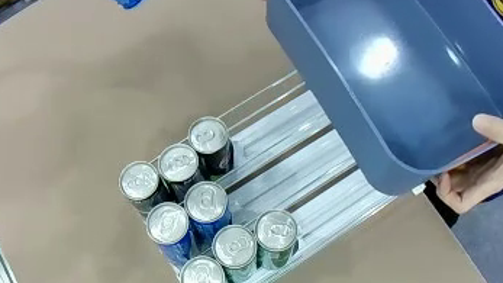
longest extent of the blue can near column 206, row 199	63 millimetres
